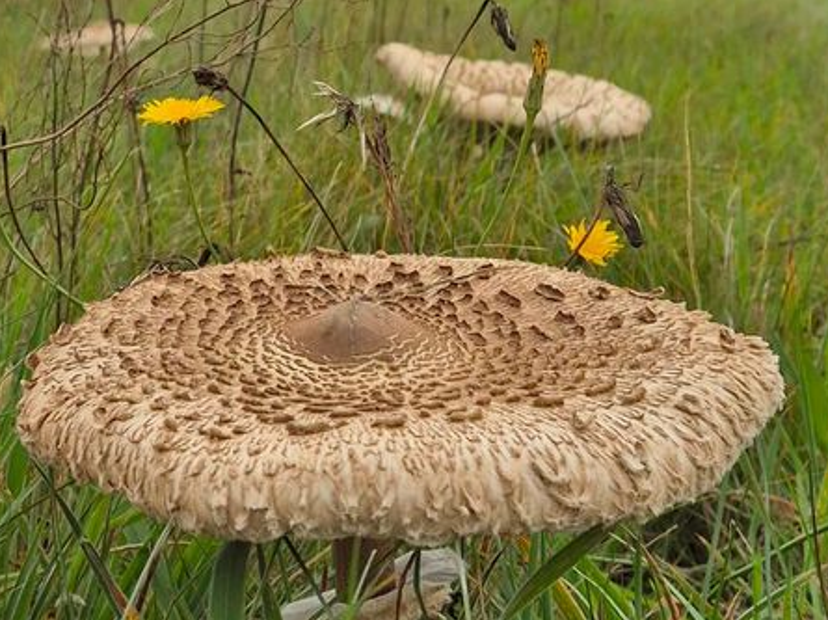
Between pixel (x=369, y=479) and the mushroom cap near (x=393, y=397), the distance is 3.6 centimetres.
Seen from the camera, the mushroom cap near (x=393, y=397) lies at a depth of 45.6 centimetres.
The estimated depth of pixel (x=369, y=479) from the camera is 42.5 centimetres.
